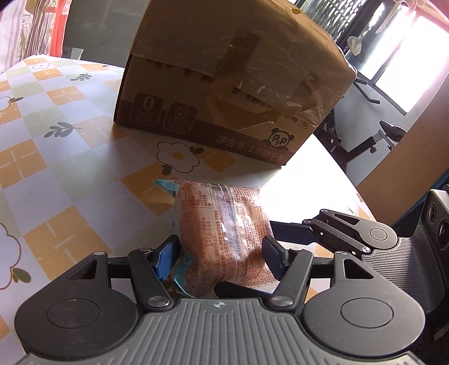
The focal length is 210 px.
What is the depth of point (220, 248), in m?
0.13
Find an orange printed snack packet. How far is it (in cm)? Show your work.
Pixel: (222, 223)
Endpoints: (209, 183), (228, 281)
Span in pixels = √((228 - 209)² + (281 - 183)²) = 100 px
Physical span ≈ 7.3 cm
Distance from the camera = focal length × physical span / span in pixels = 210 × 7.3 / 100 = 15.3 cm
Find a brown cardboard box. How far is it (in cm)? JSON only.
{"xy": [245, 77], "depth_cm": 22.0}
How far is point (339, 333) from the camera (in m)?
0.04
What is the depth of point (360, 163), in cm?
134.7
